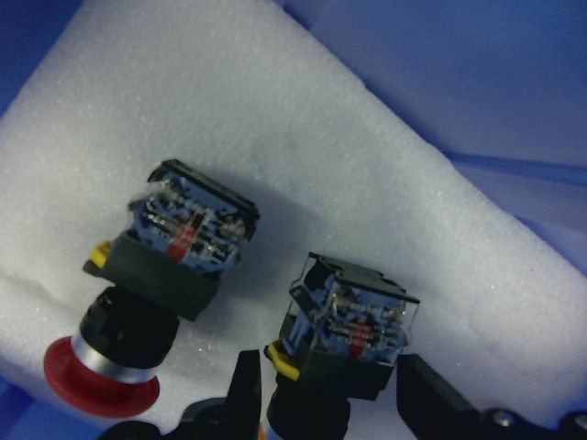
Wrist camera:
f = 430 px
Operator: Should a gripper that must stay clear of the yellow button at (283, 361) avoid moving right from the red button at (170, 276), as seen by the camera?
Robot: Yes
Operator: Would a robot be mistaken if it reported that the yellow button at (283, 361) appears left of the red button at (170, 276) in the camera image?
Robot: Yes
